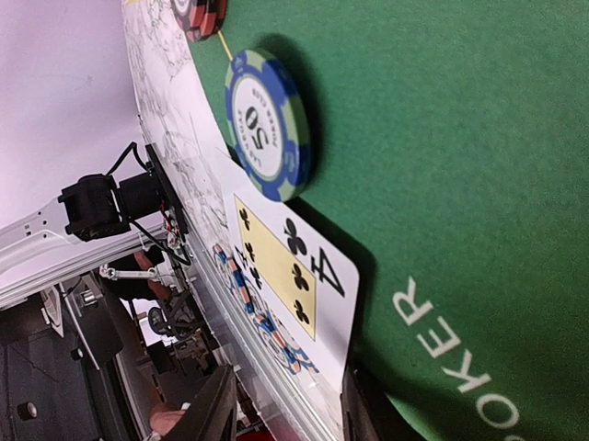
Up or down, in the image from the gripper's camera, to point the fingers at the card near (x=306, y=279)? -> Up
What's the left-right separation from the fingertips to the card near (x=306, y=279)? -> Right 0.005 meters
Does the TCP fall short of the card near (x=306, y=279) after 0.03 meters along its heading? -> Nope
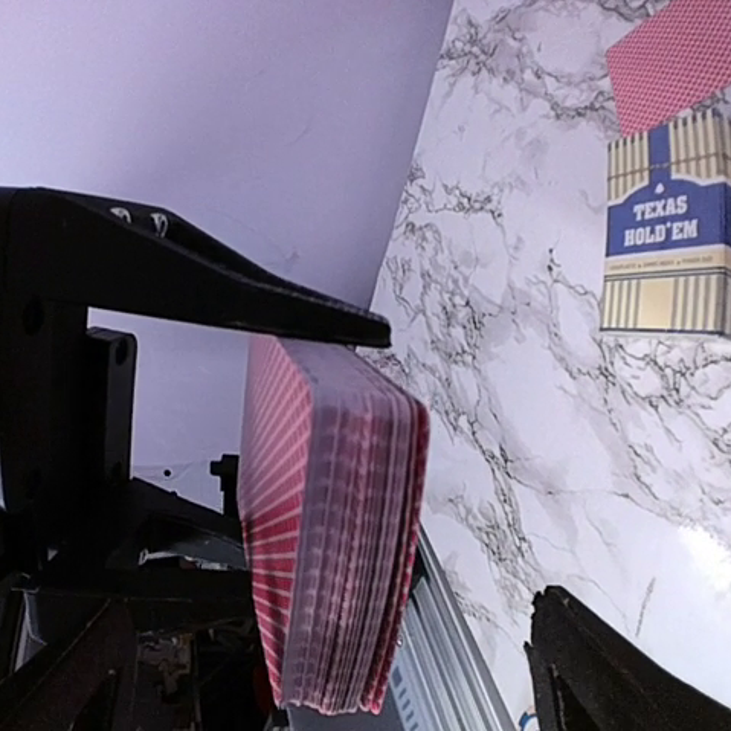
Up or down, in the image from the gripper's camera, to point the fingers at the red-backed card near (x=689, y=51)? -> Up
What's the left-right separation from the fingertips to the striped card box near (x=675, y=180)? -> Right 0.138 meters
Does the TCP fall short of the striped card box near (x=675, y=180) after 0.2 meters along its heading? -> Nope
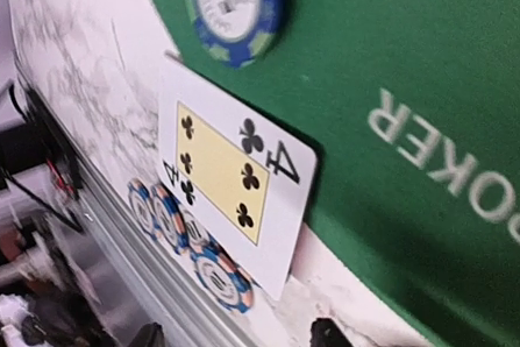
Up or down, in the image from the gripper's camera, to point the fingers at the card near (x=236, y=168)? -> Up
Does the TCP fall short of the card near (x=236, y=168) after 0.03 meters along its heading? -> Yep
